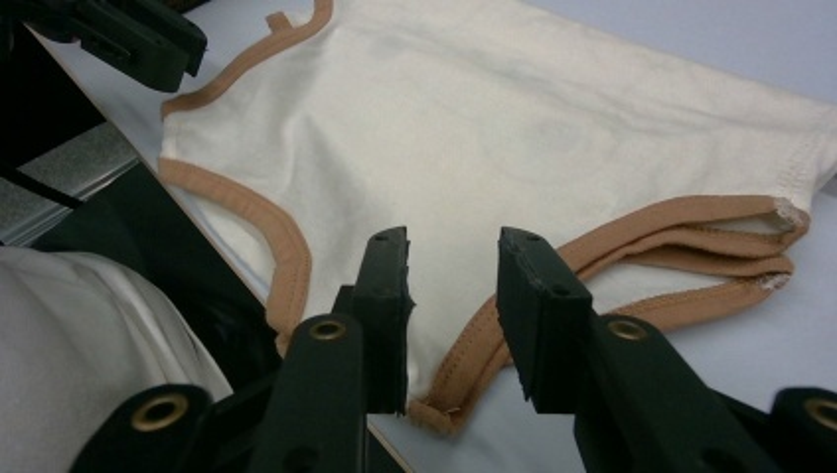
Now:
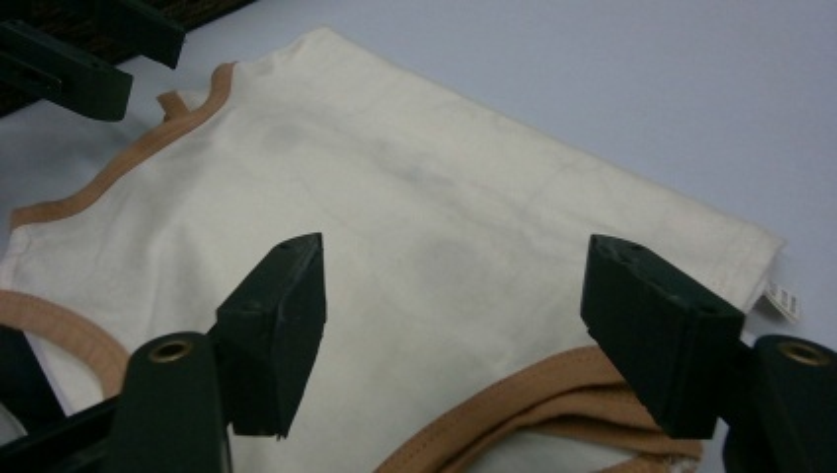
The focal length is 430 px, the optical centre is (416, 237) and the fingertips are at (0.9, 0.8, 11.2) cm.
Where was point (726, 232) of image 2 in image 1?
[816, 111]
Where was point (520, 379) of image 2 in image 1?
[625, 221]
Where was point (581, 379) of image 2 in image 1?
[682, 218]
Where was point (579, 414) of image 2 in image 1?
[681, 244]
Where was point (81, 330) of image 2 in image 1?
[237, 191]
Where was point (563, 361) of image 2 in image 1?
[664, 207]
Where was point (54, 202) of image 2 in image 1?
[192, 93]
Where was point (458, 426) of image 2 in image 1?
[572, 255]
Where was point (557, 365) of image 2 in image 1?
[659, 210]
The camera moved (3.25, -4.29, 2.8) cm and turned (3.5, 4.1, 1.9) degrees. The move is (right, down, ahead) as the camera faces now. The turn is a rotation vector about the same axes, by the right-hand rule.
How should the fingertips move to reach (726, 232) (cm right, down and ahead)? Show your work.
In image 1: (816, 111)
Lens distortion: small
Corrected for the turn = (816, 111) rotated by (-3.5, -4.1, -1.9) degrees = (753, 134)
Shift in y = 134 − 232 = -98 px
Pixels from centre = 134 − 237 = -103 px
Depth = (focal length × move down − pixels from centre × move ahead) ÷ shift = (430 × (-4.29) − (-103) × 2.8) ÷ (-98) = (-1844.7 − (-288.4)) ÷ (-98) = -1556.3 ÷ (-98) = 15.9 cm
Right of the camera = (x − centre x) × depth ÷ focal length = (726 − 416) × 15.9 ÷ 430 = 11.5 cm
Down from the camera = (y − centre y) × depth ÷ focal length = (232 − 237) × 15.9 ÷ 430 = -0.2 cm
Offset = (right, down, depth) − fingertips = (11.5, -0.2, 15.9) − (0.9, 0.8, 11.2) = (10.6, -1.0, 4.7) cm
Between the fingers? no
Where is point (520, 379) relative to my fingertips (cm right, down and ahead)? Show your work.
In image 1: (625, 221)
Lens distortion: small
Corrected for the turn = (625, 221) rotated by (-3.5, -4.1, -1.9) degrees = (588, 241)
Shift in y = 241 − 379 = -138 px
Pixels from centre = 241 − 237 = 4 px
Depth = (focal length × move down − pixels from centre × move ahead) ÷ shift = (430 × (-4.29) − 4 × 2.8) ÷ (-138) = (-1844.7 − 11.2) ÷ (-138) = -1855.9 ÷ (-138) = 13.4 cm
Right of the camera = (x − centre x) × depth ÷ focal length = (520 − 416) × 13.4 ÷ 430 = 3.2 cm
Down from the camera = (y − centre y) × depth ÷ focal length = (379 − 237) × 13.4 ÷ 430 = 4.4 cm
Offset = (right, down, depth) − fingertips = (3.2, 4.4, 13.4) − (0.9, 0.8, 11.2) = (2.3, 3.6, 2.2) cm
Between the fingers? no
